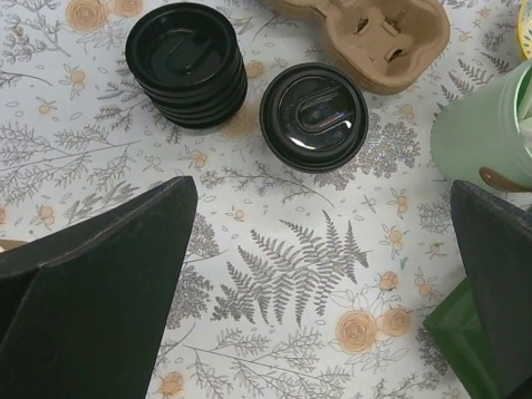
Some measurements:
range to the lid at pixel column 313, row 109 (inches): 13.5
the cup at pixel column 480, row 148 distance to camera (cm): 36.7
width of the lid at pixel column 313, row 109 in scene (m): 0.088
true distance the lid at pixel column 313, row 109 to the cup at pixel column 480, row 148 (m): 0.144
